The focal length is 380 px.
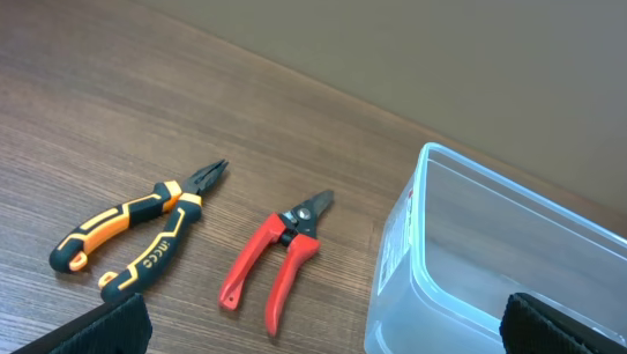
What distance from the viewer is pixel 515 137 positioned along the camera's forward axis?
2.049 feet

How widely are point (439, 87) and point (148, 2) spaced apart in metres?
0.473

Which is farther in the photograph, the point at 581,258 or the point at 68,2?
the point at 68,2

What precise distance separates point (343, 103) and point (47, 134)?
0.384 metres

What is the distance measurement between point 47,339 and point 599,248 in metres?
0.411

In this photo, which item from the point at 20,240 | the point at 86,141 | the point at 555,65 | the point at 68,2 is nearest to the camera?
the point at 20,240

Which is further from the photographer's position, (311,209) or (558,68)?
(558,68)

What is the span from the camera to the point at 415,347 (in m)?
0.239

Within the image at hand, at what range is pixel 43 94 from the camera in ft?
1.164

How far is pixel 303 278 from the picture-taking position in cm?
30.2

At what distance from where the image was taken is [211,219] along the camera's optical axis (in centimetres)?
31.5

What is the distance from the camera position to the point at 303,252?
0.305 metres

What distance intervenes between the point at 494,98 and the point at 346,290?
1.463ft

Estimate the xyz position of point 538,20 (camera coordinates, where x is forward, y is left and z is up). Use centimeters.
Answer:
(51.7, -32.1, 22.3)

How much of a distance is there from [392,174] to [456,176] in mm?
151

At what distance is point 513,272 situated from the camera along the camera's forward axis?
37.6 centimetres

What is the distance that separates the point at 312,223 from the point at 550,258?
0.236 meters

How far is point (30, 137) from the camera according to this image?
1.017 ft

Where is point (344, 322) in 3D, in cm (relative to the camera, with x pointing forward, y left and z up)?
(28.5, -2.4, -11.1)

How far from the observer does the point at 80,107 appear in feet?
1.179

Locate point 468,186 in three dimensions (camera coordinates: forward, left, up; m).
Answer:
(0.333, -0.140, -0.009)

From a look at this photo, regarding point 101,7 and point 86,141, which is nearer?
point 86,141

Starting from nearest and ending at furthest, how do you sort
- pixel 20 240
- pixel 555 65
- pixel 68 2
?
pixel 20 240 → pixel 68 2 → pixel 555 65
